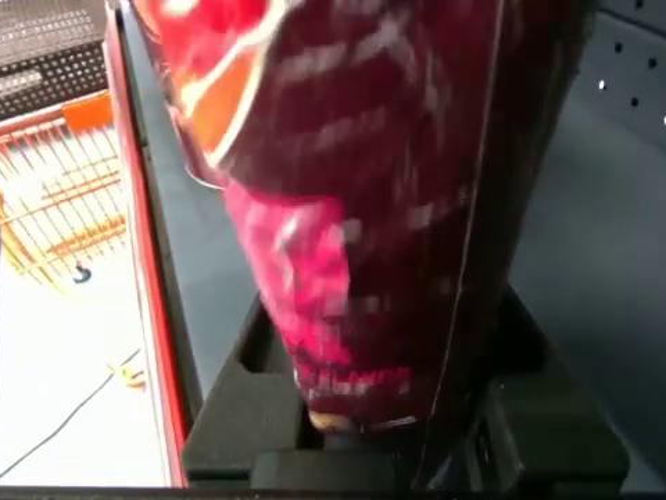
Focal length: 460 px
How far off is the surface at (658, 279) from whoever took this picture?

219mm

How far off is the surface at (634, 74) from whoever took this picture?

275mm

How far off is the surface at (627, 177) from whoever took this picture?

271mm

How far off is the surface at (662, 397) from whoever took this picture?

181mm

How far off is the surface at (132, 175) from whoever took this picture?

302mm

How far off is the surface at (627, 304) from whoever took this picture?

212mm

